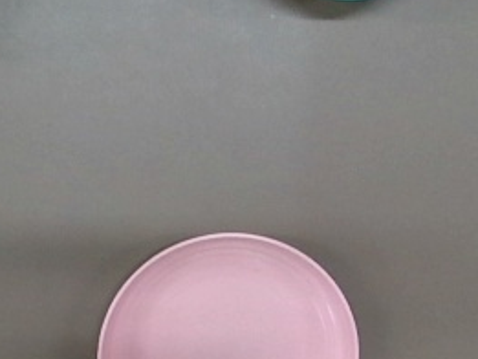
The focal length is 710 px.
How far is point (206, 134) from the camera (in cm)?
52.5
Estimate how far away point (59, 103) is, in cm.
51.5
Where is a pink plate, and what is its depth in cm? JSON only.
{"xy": [228, 341], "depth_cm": 55.8}
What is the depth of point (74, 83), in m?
0.512
